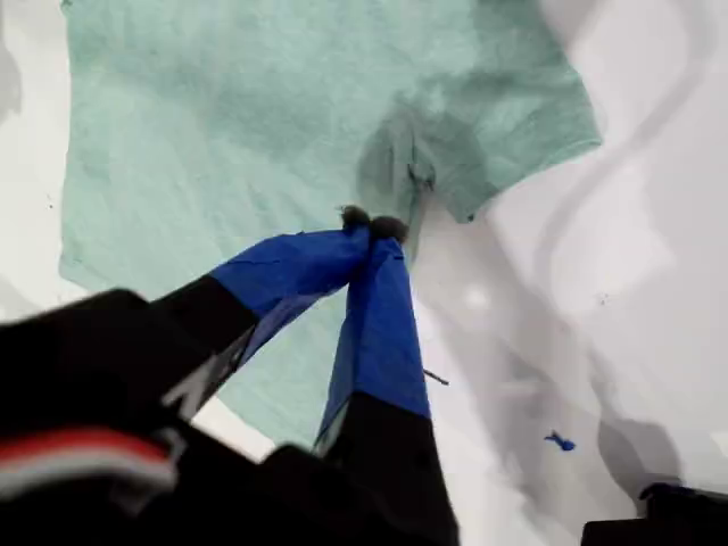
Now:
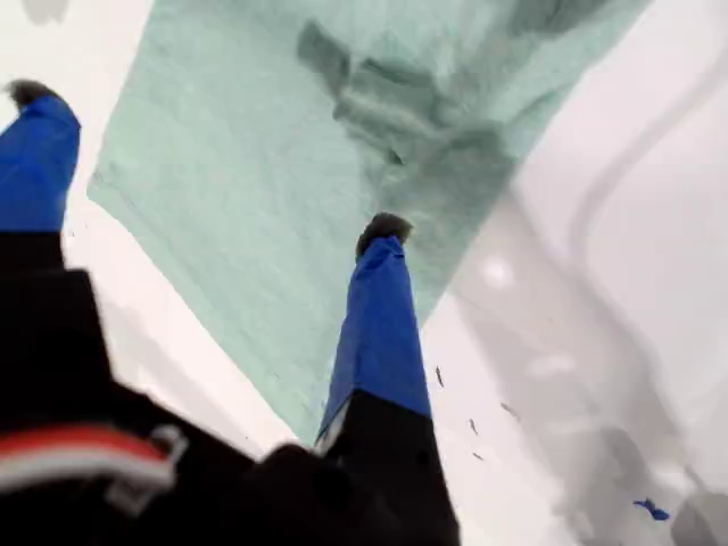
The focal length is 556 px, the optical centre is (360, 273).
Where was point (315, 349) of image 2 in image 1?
[267, 351]
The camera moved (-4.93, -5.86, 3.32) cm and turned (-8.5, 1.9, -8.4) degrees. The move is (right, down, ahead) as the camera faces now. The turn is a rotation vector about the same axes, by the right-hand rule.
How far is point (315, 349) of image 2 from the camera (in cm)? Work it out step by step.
In image 1: (267, 351)
Lens distortion: small
Corrected for the turn = (267, 351) rotated by (8.5, -1.9, 8.4) degrees = (244, 253)
Disparity in y = 253 - 349 = -96 px
Pixels from centre = 253 - 273 = -20 px
Depth = (focal length * move down - pixels from centre * move ahead) / disparity = (556 * (-5.86) - (-20) * 3.32) / (-96) = (-3258.16 - (-66.4)) / (-96) = -3191.76 / (-96) = 33.2 cm
